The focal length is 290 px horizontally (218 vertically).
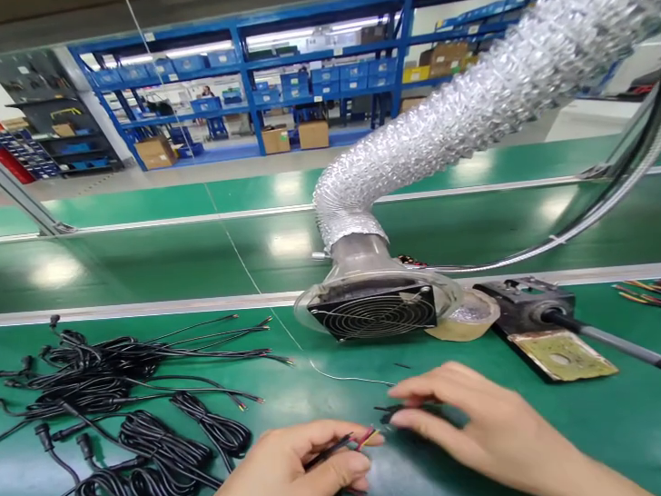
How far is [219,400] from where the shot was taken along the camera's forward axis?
282 millimetres

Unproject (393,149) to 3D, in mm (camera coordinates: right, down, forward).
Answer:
(58, -125, 321)

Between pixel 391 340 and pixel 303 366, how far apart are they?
0.413 feet

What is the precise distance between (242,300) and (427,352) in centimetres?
28.7

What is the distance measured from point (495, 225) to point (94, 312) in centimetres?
136.6

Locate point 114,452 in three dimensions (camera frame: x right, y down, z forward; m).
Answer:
(-0.234, 0.295, 0.236)

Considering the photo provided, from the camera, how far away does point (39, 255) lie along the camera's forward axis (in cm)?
71.4

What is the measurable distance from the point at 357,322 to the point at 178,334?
0.268 metres

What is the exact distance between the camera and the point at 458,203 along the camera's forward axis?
122.9cm

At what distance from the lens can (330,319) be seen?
305mm

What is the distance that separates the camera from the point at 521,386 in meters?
0.307

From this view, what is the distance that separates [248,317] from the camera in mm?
419

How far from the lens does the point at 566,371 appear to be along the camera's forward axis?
319 mm

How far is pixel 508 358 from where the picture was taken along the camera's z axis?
13.53 inches

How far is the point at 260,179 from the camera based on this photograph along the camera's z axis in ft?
15.221

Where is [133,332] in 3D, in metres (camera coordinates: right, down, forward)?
(-0.299, 0.167, 0.373)
